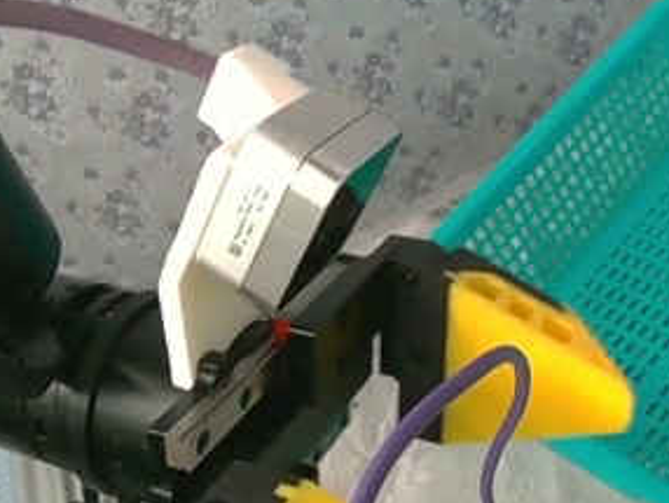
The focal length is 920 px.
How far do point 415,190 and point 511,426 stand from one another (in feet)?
1.855

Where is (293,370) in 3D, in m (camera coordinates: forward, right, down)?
(0.244, -0.011, 0.032)

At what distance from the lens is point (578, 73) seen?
80.3 centimetres

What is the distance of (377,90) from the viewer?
2.434ft

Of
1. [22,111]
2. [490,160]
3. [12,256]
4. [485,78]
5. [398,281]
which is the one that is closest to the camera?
[12,256]

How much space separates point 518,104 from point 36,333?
24.75 inches

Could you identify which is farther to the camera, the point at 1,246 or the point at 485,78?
the point at 485,78

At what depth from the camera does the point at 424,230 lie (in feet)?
2.414

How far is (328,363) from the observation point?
24.9cm

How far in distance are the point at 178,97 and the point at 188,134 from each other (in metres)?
0.034

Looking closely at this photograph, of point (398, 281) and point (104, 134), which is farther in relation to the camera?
point (104, 134)

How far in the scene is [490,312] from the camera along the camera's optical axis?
0.868 feet

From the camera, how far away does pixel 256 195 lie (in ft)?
0.659

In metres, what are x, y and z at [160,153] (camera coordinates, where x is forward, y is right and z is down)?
(0.709, -0.136, -0.077)

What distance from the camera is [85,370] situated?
9.34 inches

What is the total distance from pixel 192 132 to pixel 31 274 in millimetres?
479

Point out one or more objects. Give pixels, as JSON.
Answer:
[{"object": "purple cable", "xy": [408, 431]}]

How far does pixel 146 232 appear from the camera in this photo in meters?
0.752
